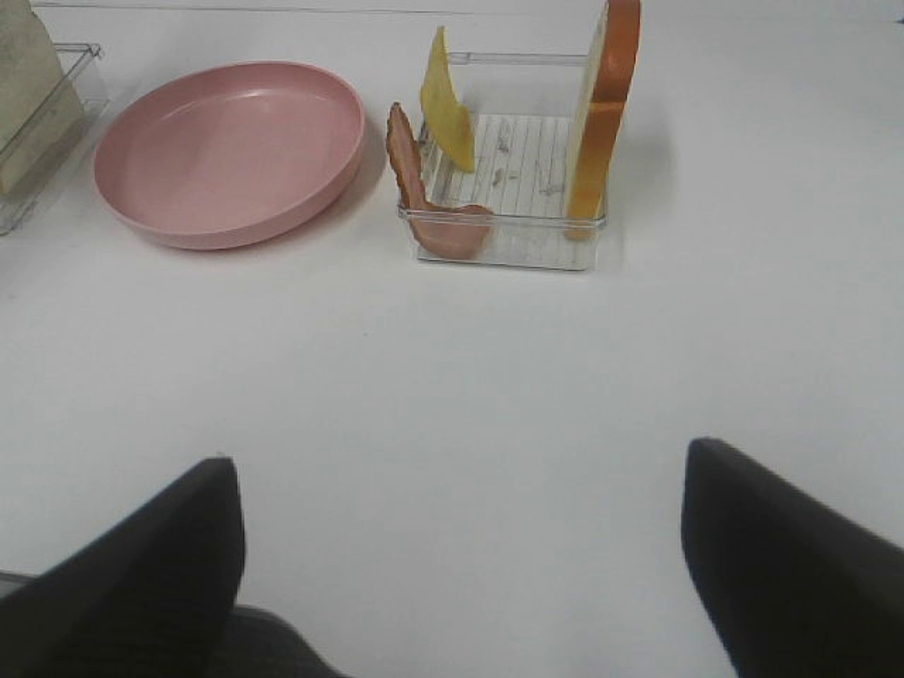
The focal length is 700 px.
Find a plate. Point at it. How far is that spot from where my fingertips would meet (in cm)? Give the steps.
Where the fingertips would meet: at (453, 495), depth: about 12.0 cm
Plate: at (233, 149), depth: about 56.8 cm
Ahead = object depth - fingertip depth = 56.8 - 12.0 = 44.8 cm
Right of the fingertips: about -17.5 cm
Down from the fingertips: about -16.2 cm
Distance = sqrt(ahead^2 + right^2 + down^2) = sqrt(44.8^2 + (-17.5)^2 + (-16.2)^2) = 50.8 cm
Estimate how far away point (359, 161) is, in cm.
52.8
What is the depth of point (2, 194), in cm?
52.9
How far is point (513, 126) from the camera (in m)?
0.576
